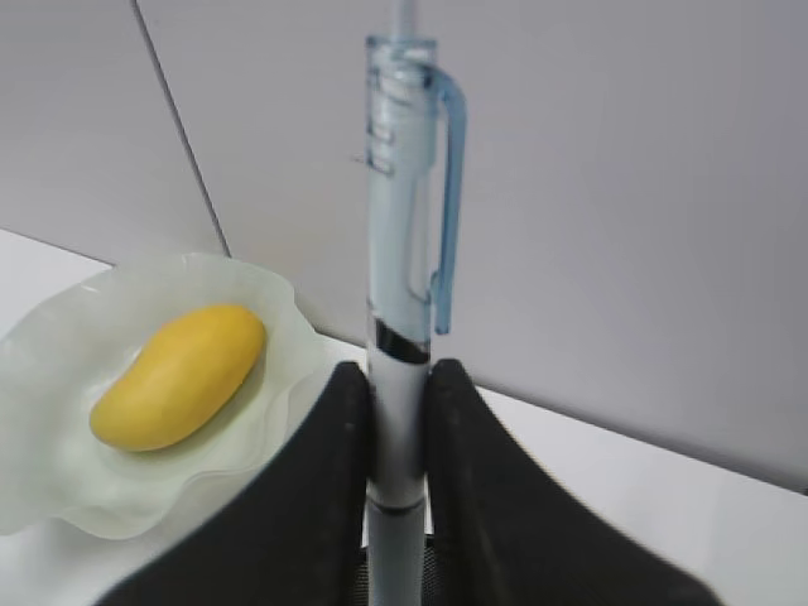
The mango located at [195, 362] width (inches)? About 2.5 in
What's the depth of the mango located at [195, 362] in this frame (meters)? About 0.410 m
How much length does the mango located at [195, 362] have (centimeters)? About 11.8 cm
